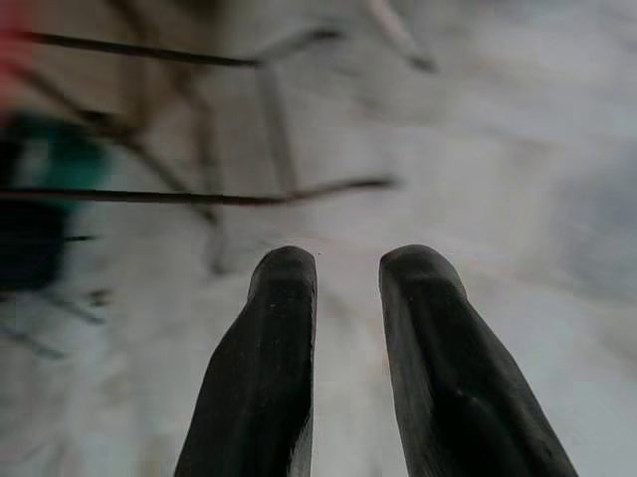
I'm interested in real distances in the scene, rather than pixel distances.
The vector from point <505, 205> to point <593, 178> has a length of 14.7 centimetres.
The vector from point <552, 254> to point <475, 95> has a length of 34.7 centimetres.
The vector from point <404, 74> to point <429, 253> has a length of 92.7 centimetres.
